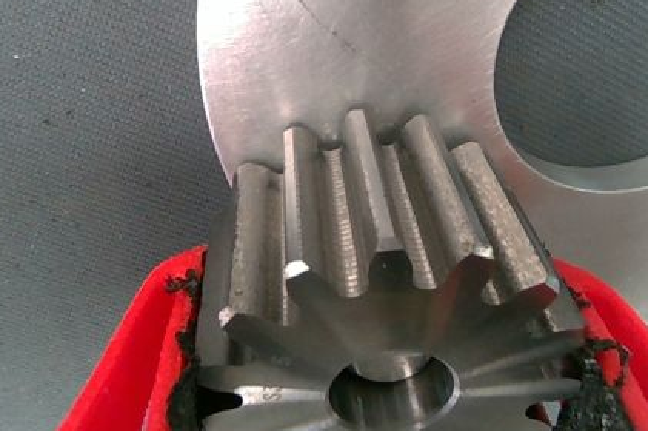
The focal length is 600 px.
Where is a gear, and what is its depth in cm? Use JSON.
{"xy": [397, 316], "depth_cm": 6.9}
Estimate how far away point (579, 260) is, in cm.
11.4
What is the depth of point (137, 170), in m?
0.103
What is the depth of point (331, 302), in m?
0.068
